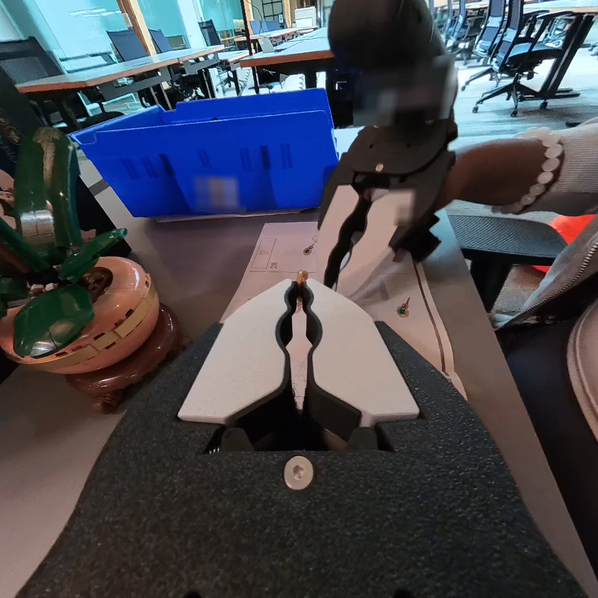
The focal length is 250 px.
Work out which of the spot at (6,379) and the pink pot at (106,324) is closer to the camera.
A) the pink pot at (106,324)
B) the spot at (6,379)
A) the pink pot at (106,324)
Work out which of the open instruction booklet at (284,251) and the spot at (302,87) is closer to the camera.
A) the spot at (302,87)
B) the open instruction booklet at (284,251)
B) the open instruction booklet at (284,251)
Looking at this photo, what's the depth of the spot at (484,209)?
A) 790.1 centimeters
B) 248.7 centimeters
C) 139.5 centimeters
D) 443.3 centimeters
C) 139.5 centimeters
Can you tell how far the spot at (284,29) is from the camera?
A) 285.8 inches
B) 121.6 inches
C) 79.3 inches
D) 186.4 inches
D) 186.4 inches
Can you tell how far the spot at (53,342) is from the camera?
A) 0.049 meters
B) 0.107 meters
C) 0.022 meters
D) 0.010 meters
B) 0.107 meters
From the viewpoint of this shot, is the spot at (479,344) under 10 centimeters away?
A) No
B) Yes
A) No
